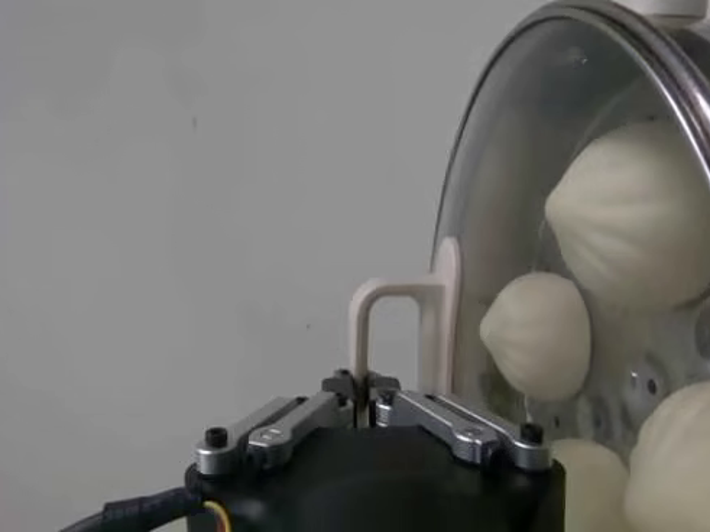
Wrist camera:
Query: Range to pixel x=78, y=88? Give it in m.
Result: 0.509m
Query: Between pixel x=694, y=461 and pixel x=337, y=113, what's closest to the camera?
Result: Pixel x=694, y=461
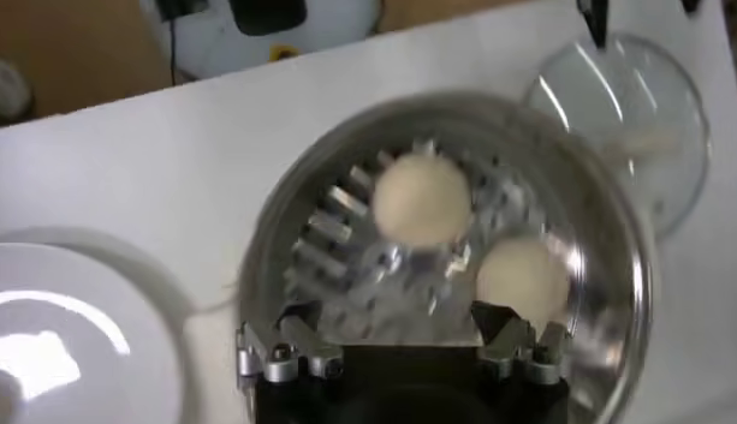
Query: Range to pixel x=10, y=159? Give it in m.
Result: 0.423m
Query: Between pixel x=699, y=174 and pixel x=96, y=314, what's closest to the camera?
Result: Pixel x=96, y=314
